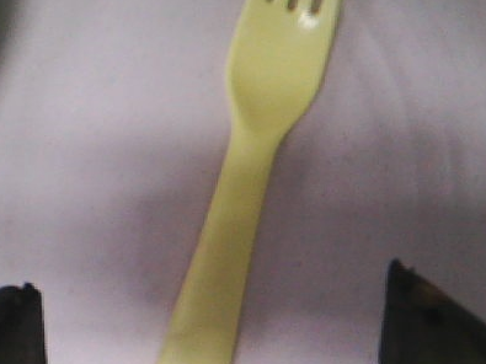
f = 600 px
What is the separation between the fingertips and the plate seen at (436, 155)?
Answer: It measures 84mm.
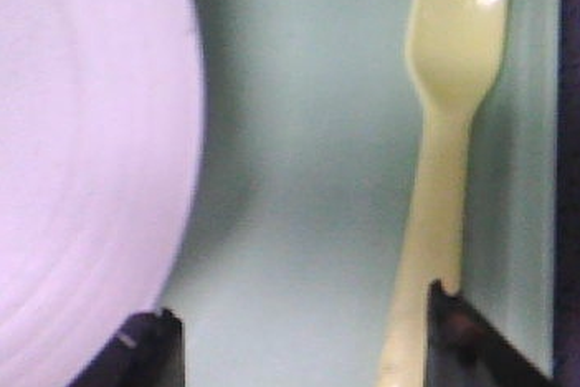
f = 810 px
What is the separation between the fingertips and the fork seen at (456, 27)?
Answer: It measures 124mm.
